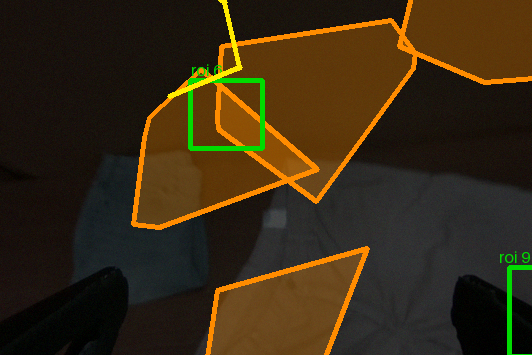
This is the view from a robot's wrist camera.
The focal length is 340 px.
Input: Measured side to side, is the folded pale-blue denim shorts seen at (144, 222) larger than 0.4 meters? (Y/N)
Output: N
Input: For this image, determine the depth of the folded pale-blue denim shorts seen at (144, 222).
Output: 0.610 meters
